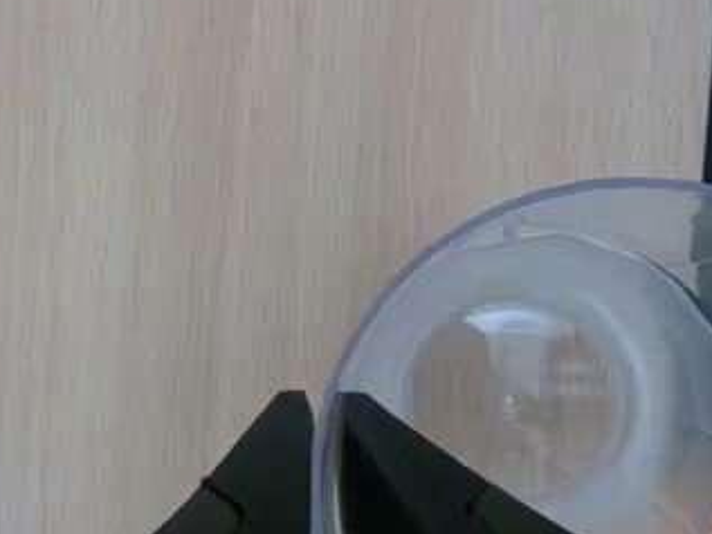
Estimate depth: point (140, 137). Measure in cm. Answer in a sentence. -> The camera sees point (140, 137) at a depth of 16.6 centimetres.
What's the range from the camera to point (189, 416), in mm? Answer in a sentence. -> Point (189, 416) lies at roughly 165 millimetres from the camera.
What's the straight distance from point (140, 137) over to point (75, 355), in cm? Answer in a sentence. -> The actual distance between point (140, 137) and point (75, 355) is close to 5.4 centimetres.
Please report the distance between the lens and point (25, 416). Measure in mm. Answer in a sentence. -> Seen from the camera, point (25, 416) lies at a depth of 165 millimetres.
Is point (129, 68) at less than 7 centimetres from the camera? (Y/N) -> N.
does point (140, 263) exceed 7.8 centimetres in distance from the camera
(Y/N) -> Y.
